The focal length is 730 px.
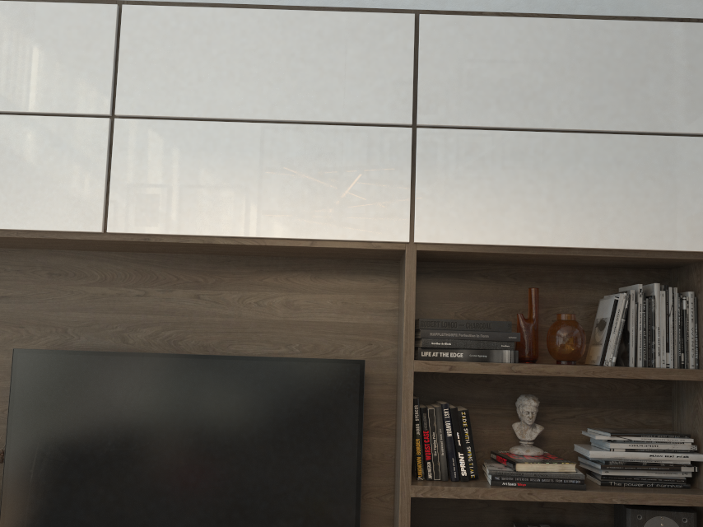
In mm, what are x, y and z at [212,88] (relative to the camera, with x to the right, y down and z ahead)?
(-460, -581, 2431)

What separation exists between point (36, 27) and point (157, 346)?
1.16 metres

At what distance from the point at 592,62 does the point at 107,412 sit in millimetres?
2023

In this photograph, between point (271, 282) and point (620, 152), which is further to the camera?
point (271, 282)

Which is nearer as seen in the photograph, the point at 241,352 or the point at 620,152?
the point at 620,152

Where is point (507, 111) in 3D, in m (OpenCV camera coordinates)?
(0.52, -0.50, 2.42)

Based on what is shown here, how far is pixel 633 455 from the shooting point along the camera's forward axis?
7.78 feet

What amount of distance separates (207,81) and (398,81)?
63cm

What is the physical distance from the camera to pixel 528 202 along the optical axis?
2384mm

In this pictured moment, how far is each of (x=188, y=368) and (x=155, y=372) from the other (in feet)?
0.38

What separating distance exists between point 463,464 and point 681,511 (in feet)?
2.30

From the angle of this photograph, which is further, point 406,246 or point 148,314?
point 148,314

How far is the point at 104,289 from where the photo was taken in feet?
8.82

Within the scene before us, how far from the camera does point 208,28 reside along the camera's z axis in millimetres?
2454

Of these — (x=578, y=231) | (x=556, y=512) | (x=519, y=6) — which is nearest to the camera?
(x=578, y=231)

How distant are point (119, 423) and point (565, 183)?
5.59ft

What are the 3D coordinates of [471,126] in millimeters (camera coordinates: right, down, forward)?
(396, -453, 2416)

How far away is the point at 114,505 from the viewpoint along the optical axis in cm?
247

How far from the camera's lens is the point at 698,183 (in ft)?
7.84

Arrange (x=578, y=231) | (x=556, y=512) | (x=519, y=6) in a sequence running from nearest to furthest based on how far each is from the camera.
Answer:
(x=578, y=231)
(x=556, y=512)
(x=519, y=6)

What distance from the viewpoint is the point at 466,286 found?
2.69 metres

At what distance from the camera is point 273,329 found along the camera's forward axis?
267cm

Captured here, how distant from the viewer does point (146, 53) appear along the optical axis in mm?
2445
